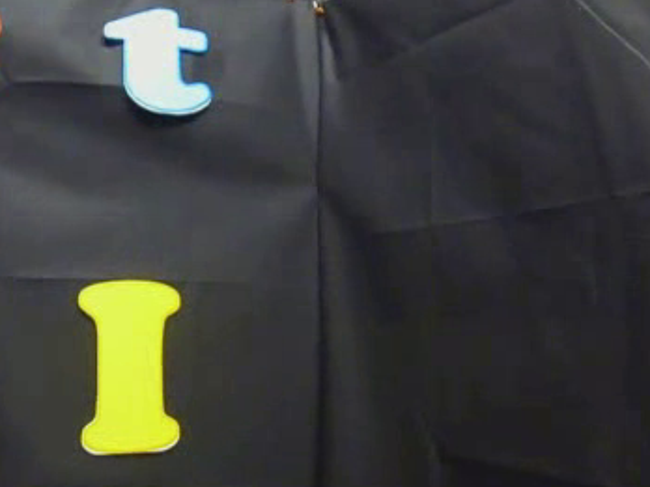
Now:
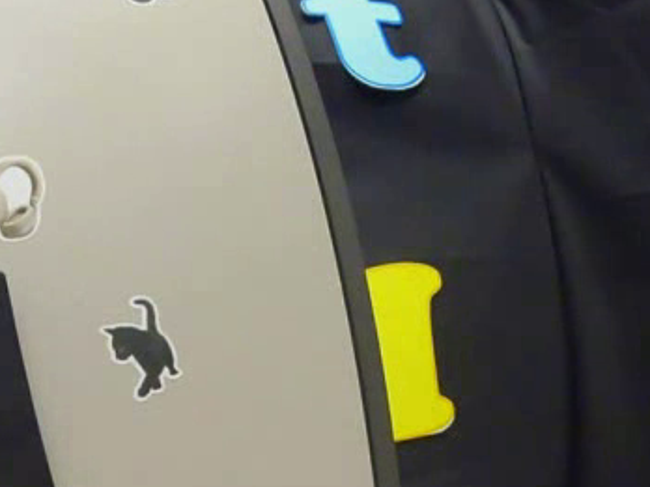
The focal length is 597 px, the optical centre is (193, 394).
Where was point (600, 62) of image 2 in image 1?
[399, 96]
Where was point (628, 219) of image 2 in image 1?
[392, 254]
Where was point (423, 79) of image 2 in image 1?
[207, 106]
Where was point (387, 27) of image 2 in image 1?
[187, 53]
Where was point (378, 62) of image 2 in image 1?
[162, 87]
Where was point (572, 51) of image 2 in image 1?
[376, 86]
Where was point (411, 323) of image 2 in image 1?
[140, 340]
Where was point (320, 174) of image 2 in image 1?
out of view
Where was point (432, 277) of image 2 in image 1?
[170, 297]
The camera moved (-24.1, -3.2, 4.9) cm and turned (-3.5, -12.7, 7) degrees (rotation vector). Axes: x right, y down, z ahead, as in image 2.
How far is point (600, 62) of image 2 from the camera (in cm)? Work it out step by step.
Same point in image 1: (399, 96)
Lens distortion: too large to triangulate
Depth by eye ≈ 67.6 cm
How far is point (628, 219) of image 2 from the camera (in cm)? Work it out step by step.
Same point in image 1: (392, 254)
Lens distortion: too large to triangulate
Depth by eye ≈ 74.8 cm
